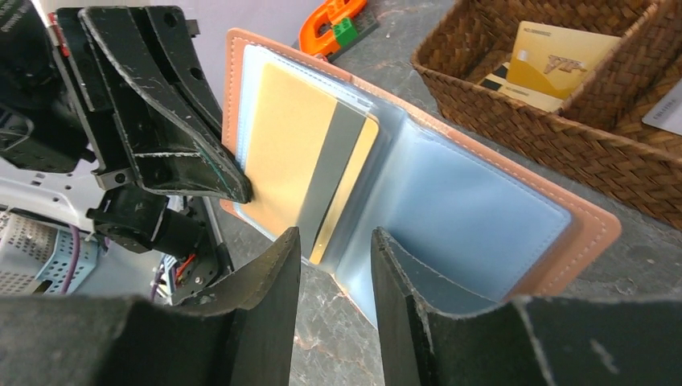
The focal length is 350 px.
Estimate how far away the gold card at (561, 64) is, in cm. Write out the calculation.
Physical size ≈ 5.4 cm
Opposite edges: (555, 97), (569, 29)
Size in pixels = sqrt((569 - 555)^2 + (97 - 29)^2) = 69 px
Distance = focal length * physical size / size in pixels = 350 * 5.4 / 69 = 27.4 cm
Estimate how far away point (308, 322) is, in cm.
35.3
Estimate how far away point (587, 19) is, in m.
0.255
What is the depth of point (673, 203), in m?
0.198
